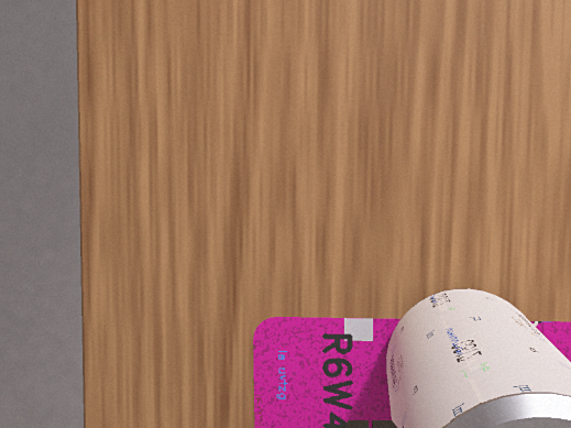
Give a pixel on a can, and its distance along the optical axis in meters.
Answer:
(498,392), 0.148 meters

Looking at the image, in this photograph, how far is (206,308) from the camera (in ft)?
0.91

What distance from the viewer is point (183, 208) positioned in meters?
0.27

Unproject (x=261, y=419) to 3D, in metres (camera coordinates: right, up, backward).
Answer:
(-0.011, -0.094, -0.278)

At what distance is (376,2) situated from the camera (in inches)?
9.98

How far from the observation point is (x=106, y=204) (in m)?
0.28

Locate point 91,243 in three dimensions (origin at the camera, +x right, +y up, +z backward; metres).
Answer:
(-0.089, -0.014, -0.281)

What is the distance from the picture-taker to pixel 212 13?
0.863 feet

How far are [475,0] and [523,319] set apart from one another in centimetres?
13.2

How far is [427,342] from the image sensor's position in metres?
0.21

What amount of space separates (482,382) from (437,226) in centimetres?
11.0

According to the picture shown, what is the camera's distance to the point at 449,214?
0.26 metres

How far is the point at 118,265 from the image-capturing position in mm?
280
